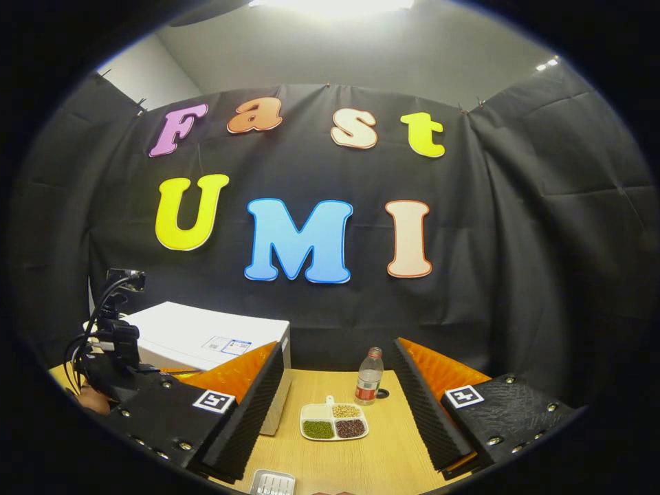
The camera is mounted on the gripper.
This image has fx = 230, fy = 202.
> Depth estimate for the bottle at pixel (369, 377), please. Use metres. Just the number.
0.448
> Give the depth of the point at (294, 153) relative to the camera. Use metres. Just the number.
0.711
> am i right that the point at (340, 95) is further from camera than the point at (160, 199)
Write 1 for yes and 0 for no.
1
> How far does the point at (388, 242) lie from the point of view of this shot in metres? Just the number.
0.700
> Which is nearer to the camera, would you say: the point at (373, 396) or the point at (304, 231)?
point at (373, 396)
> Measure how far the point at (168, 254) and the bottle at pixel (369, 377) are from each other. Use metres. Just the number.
0.792
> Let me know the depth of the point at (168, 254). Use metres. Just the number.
0.646
